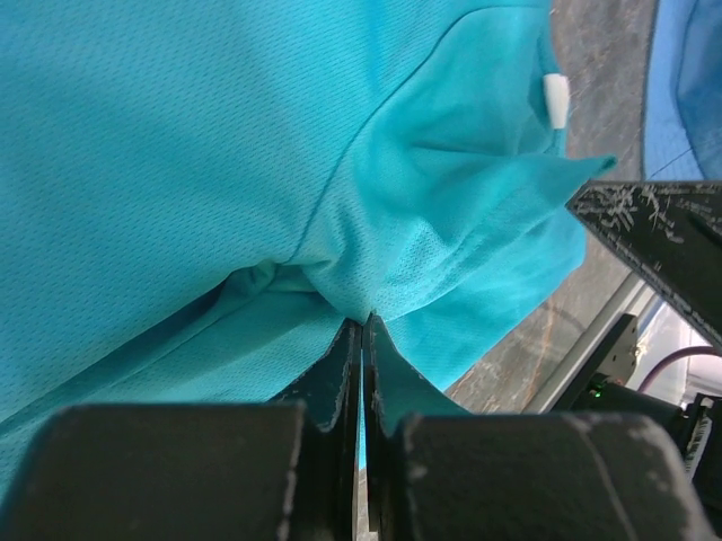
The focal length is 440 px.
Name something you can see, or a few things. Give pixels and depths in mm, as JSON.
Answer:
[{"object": "fabric", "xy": [226, 159], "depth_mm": 118}]

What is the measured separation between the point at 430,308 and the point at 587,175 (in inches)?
3.41

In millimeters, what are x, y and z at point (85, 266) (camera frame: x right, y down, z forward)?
(-68, -1, 105)

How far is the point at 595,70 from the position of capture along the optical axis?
0.887ft

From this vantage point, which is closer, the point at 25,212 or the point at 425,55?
the point at 25,212

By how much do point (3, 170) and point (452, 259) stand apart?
0.134 meters

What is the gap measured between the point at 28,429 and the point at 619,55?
0.358 meters

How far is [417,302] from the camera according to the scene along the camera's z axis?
160mm

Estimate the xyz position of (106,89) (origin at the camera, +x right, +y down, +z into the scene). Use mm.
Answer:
(-63, -44, 105)

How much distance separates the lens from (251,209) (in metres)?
0.122

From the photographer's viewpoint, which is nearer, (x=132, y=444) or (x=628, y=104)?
(x=132, y=444)

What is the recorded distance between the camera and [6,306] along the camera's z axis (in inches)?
3.88

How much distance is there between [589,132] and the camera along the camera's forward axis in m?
0.283

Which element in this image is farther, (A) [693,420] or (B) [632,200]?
(A) [693,420]

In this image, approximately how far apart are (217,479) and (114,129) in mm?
105

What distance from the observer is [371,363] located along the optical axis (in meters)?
0.099

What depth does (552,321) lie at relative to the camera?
0.302m

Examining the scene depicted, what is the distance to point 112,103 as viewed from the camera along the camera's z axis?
106 mm
